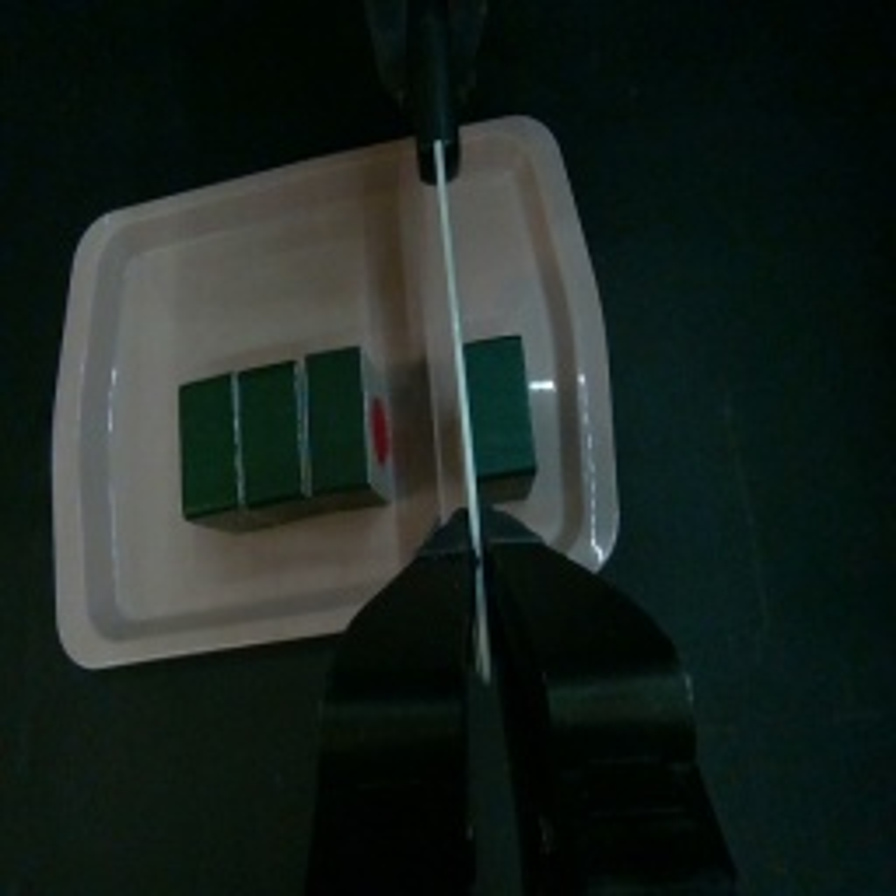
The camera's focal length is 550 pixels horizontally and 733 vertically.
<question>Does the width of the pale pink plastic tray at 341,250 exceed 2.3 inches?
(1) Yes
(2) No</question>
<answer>1</answer>
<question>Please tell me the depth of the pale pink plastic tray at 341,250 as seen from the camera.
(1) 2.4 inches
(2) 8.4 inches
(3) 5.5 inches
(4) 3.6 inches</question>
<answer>2</answer>
